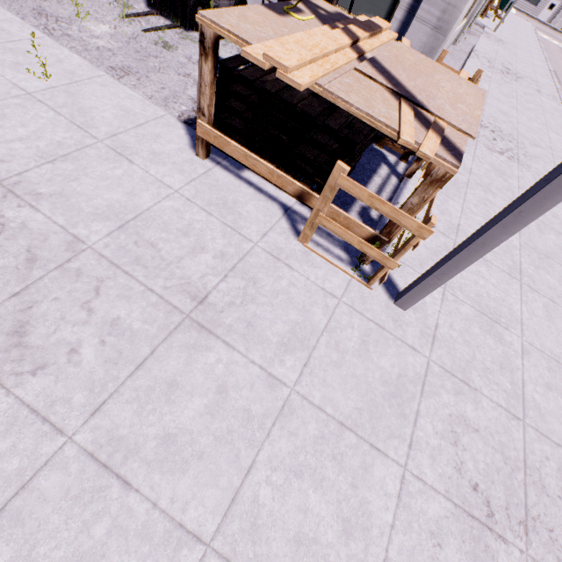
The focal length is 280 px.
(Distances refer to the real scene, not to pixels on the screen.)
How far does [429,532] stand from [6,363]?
3.69m

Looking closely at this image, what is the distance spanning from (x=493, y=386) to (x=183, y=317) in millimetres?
3690

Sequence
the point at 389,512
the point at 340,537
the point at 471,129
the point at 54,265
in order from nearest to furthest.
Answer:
the point at 340,537, the point at 389,512, the point at 54,265, the point at 471,129

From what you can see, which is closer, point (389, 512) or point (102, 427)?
point (102, 427)

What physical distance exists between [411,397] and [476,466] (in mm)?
842

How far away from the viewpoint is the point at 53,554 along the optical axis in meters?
1.74

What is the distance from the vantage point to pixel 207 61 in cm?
310

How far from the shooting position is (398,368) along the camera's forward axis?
3.14 meters

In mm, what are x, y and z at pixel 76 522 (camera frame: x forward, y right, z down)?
(1837, -1335, 1576)

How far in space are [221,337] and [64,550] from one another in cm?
170

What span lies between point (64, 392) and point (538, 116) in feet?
54.3

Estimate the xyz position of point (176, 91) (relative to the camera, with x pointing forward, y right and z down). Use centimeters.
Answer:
(511, -191, -344)

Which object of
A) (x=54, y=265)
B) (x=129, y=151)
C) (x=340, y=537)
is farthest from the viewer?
(x=129, y=151)

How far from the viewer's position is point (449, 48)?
13617 mm

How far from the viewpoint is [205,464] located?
2.19 m

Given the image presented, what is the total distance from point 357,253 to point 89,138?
3904mm

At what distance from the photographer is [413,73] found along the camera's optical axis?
11.7 ft

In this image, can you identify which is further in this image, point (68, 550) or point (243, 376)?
point (243, 376)

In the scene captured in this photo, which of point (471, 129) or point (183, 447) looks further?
point (471, 129)

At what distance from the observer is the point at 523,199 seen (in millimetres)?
2262

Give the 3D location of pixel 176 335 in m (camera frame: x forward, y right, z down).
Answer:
(2.65, -0.99, 0.52)

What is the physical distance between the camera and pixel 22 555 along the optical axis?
170 centimetres

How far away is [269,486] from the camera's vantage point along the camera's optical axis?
7.31 ft
